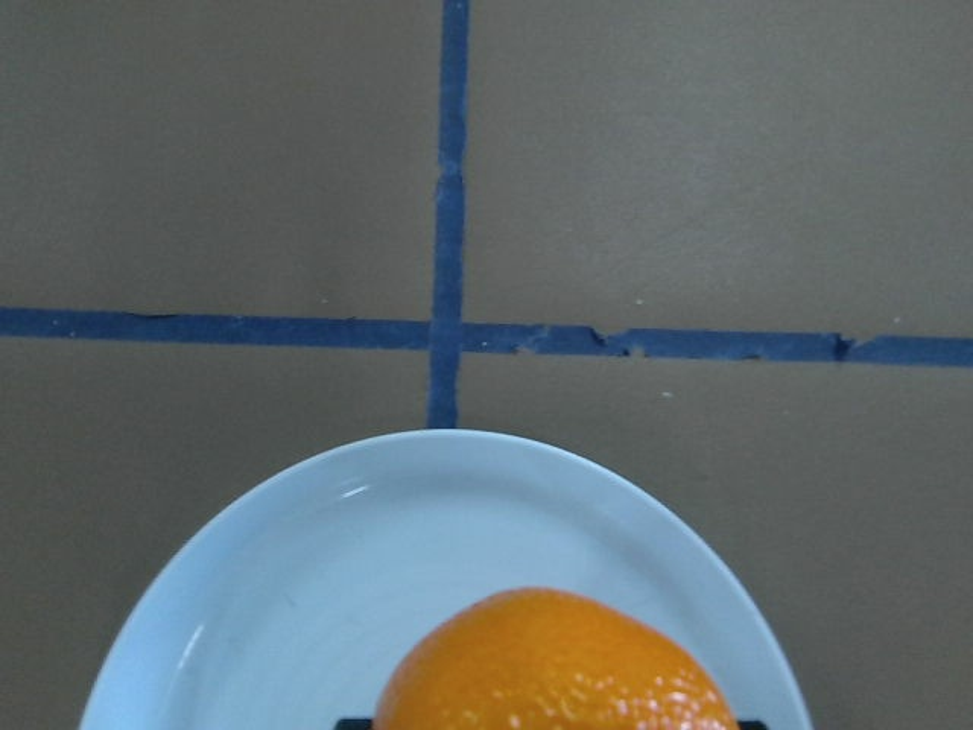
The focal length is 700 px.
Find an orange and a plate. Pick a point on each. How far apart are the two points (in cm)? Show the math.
Orange: pixel (532, 657), depth ≈ 14.6 cm
Plate: pixel (278, 622), depth ≈ 20.1 cm
Difference across the image ≈ 7.0 cm
Depth difference = 20.1 - 14.6 = 5.5 cm
Distance = √(difference across the image² + depth difference²) = √(7.0² + 5.5²) = 8.9 cm
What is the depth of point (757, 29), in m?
0.26
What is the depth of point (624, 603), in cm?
20.2
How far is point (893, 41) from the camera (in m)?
0.26
